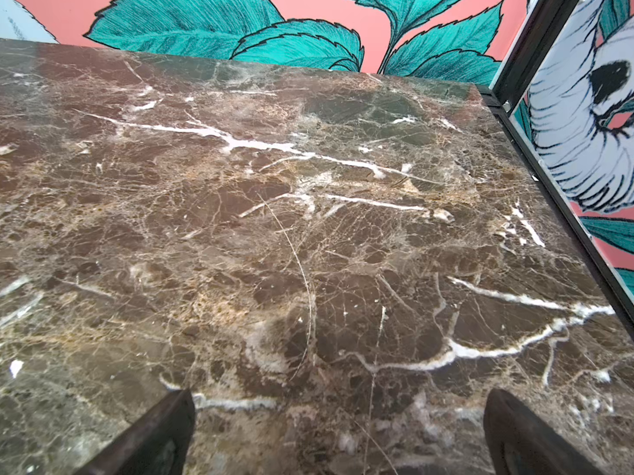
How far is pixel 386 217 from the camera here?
0.228 meters

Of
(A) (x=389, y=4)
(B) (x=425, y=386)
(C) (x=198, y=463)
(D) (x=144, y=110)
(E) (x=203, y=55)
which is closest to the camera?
(C) (x=198, y=463)

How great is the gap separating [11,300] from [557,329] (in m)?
0.329

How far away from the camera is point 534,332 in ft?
0.587

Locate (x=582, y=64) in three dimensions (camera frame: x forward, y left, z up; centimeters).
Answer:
(30.7, -29.5, 18.0)

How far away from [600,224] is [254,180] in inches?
13.58

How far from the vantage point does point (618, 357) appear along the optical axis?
172 millimetres

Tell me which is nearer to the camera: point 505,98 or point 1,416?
point 1,416

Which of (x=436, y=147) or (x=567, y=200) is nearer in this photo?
(x=436, y=147)

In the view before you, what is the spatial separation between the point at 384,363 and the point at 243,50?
38.9 cm

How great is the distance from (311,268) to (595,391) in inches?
7.19

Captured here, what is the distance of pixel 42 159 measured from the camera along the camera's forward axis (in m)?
0.242

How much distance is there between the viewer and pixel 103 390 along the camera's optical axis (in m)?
0.152

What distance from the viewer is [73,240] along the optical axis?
0.660 ft

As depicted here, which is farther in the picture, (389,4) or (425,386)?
(389,4)

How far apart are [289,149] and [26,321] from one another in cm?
20.2

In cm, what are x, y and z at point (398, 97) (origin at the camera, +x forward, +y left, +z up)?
(33.2, -9.5, 15.0)

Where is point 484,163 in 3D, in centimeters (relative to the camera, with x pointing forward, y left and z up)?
(27.5, -16.3, 6.7)

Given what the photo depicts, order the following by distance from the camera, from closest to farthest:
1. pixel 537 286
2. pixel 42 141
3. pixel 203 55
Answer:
pixel 537 286 < pixel 42 141 < pixel 203 55

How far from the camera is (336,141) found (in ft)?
0.915

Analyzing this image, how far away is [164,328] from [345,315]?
0.103 metres

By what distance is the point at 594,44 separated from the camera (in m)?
0.294

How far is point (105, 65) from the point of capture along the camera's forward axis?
0.325 metres
